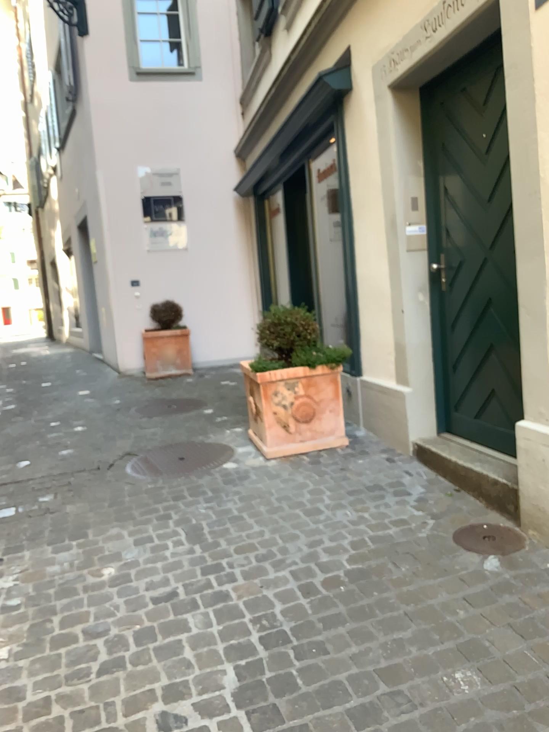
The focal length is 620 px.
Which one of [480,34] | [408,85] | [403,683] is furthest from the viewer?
[408,85]

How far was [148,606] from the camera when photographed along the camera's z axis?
233cm

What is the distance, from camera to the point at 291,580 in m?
2.42

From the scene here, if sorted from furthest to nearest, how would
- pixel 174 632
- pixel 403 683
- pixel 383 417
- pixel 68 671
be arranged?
pixel 383 417 → pixel 174 632 → pixel 68 671 → pixel 403 683

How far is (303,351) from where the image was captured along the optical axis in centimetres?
393

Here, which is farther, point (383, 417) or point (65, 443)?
point (65, 443)

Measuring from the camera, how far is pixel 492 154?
2826mm

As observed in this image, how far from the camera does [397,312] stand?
3629mm

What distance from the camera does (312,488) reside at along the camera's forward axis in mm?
3346

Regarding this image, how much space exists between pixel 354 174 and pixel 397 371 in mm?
1346

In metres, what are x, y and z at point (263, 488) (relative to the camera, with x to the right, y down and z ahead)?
(-0.07, 0.69, 3.41)

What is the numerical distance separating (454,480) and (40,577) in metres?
2.04

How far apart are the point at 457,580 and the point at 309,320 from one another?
205 cm

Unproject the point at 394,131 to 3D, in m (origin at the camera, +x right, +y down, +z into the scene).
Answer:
(0.69, -1.34, 3.57)

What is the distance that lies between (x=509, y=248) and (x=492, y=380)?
0.68m

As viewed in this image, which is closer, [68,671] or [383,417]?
[68,671]

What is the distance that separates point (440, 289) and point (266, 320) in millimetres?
1121

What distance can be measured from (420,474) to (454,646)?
148cm

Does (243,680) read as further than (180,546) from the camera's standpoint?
No

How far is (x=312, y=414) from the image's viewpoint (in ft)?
12.9

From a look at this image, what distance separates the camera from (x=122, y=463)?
4055 millimetres

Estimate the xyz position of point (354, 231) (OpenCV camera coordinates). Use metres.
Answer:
(0.54, -0.90, 4.20)

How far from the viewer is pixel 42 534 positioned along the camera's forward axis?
3039 millimetres
